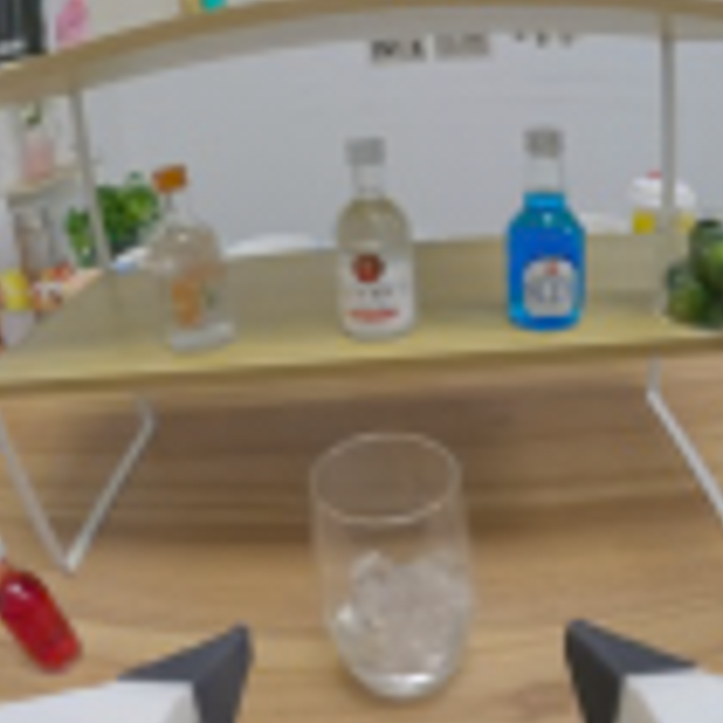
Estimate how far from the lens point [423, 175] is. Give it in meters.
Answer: 2.007m from the camera.
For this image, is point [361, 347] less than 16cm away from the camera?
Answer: no
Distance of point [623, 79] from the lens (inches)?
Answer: It's roughly 70.7in from the lens.
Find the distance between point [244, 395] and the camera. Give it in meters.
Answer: Around 0.602m.
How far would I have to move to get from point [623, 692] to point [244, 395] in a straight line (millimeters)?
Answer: Best guess: 540mm.
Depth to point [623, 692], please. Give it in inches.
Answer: 3.5in from the camera.
